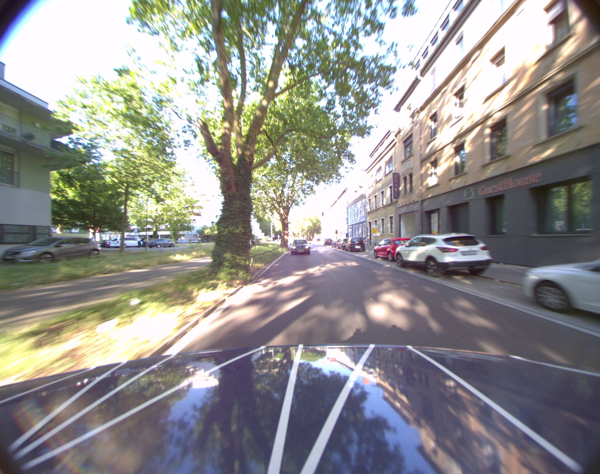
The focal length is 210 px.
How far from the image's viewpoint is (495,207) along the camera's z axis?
35.5 feet

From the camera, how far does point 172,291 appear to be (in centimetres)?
586

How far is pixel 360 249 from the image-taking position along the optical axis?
2196cm

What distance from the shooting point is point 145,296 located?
5278 mm

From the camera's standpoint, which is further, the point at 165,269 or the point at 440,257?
the point at 165,269

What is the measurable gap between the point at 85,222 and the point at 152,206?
2177cm

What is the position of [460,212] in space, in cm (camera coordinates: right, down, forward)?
(994, -169, 1315)

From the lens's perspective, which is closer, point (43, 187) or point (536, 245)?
point (536, 245)

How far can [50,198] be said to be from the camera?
1721 cm

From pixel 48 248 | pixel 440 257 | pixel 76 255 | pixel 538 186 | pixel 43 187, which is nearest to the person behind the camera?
pixel 440 257

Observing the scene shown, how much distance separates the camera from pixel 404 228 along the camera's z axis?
20.5m

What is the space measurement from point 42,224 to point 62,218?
4.15 metres

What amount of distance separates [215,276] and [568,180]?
502 inches

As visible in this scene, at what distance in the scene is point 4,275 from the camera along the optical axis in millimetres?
6587

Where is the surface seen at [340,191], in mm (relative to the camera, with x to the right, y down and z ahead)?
(10794, -13132, 58078)

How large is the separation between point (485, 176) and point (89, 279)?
17.7m

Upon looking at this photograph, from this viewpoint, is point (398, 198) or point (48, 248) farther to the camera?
point (398, 198)

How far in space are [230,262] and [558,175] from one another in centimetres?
1225

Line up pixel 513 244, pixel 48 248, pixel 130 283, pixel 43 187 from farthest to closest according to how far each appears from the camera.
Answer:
1. pixel 43 187
2. pixel 48 248
3. pixel 513 244
4. pixel 130 283

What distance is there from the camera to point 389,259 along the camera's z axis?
42.4 ft

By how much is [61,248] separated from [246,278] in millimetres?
13580

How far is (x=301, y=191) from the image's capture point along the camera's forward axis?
108ft

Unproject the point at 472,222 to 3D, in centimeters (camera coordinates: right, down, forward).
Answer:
(950, -96, 1171)
